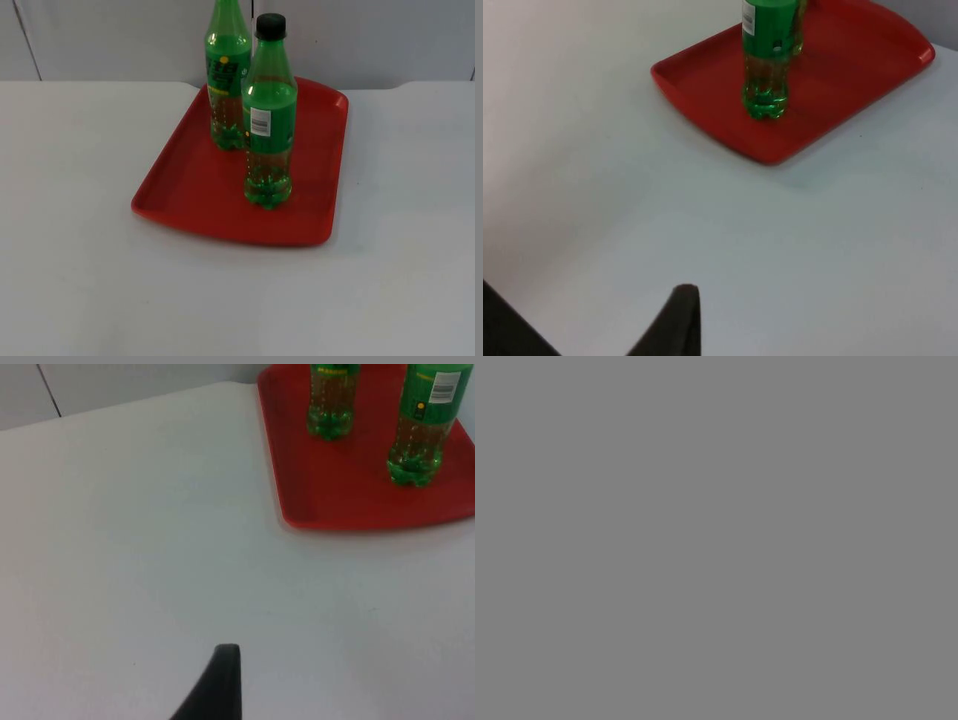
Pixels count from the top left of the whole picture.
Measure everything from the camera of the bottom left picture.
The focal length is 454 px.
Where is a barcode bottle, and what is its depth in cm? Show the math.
Pixel: (422, 430)
Opposite edges: (398, 415), (450, 427)
Size in the image = sqrt((450 - 398)**2 + (427 - 415)**2) = 53 px
Actual size ~ 5.7 cm
Distance = focal length * actual size / size in the image = 454 * 5.7 / 53 = 48.8 cm
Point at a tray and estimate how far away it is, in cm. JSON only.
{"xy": [356, 505], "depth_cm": 54.1}
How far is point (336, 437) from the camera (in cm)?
62.2
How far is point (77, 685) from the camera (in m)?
0.423
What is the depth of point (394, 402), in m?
0.671
